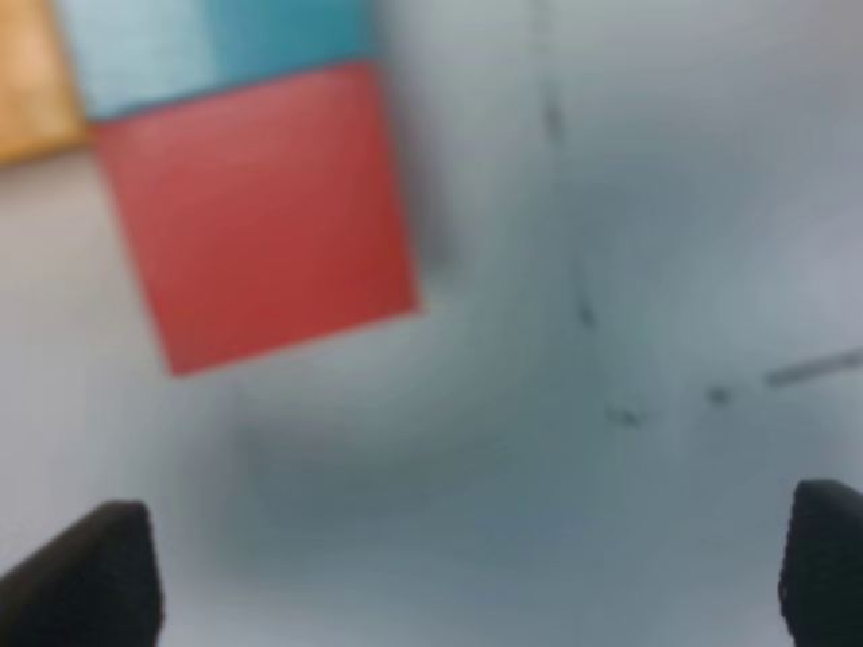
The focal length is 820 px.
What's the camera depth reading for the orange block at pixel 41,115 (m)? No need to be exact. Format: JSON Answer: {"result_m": 0.12}
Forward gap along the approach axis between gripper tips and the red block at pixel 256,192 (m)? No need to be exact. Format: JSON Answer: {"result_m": 0.03}
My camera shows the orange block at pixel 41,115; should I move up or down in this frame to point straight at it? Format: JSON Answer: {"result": "up"}
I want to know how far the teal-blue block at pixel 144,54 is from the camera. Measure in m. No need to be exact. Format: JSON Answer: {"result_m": 0.12}
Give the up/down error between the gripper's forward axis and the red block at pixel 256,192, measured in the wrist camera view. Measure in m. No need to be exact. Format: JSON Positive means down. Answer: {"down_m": -0.04}
